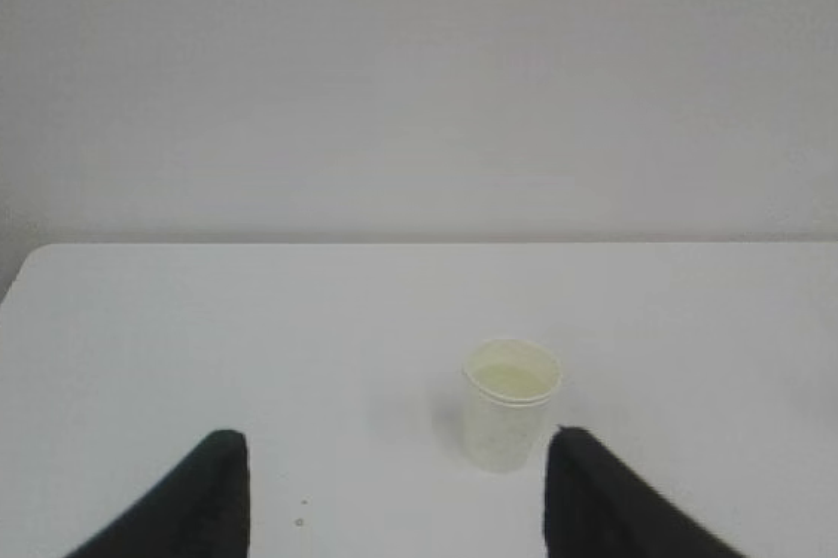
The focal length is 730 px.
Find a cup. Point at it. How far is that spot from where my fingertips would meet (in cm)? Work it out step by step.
Where the fingertips would meet: at (397, 484), depth ≈ 12.0 cm
Cup: at (514, 375), depth ≈ 59.0 cm
Forward = object depth - fingertip depth = 59.0 - 12.0 = 47.0 cm
Right of the fingertips ≈ 10.3 cm
Down from the fingertips ≈ 3.6 cm
Straight-line distance = √(forward² + right² + down²) = √(47.0² + 10.3² + 3.6²) = 48.2 cm
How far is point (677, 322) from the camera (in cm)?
74.2
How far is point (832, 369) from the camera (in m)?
0.691
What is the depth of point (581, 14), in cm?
72.1
